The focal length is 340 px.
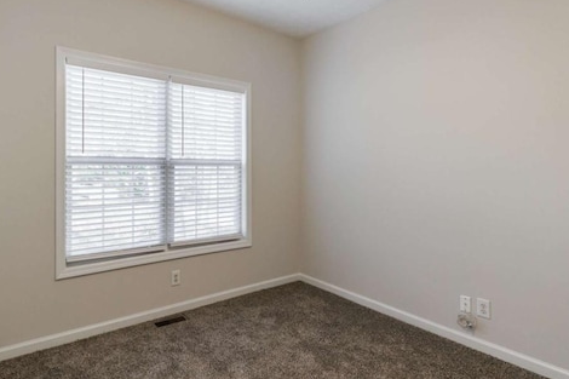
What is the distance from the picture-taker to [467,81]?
2467 millimetres

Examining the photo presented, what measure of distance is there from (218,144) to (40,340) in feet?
6.54

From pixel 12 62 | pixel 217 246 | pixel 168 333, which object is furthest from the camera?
pixel 217 246

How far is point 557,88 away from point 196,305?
3017 millimetres

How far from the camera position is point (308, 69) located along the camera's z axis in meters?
3.68

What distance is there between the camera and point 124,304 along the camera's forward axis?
8.71ft

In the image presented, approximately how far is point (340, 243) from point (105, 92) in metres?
2.46

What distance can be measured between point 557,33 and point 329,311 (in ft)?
8.20

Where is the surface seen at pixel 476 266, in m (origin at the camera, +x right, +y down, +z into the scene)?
(1.31, 0.53, 2.49)

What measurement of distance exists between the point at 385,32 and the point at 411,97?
2.10ft

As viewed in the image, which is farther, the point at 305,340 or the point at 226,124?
the point at 226,124

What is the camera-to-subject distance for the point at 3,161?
209cm

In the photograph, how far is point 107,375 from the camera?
6.67 ft

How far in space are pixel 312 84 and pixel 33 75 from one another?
2.49 meters

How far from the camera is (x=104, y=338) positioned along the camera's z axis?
97.1 inches

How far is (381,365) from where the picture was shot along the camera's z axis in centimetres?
226

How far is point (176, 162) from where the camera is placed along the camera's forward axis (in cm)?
290

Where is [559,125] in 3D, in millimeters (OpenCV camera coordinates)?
(1588, -377, 2092)

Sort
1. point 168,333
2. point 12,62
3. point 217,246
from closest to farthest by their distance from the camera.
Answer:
point 12,62 → point 168,333 → point 217,246

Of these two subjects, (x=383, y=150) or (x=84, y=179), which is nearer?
(x=84, y=179)

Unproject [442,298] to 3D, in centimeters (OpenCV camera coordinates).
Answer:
(116, 80, 268)

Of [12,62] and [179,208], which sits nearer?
[12,62]

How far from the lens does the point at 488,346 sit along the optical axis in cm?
243
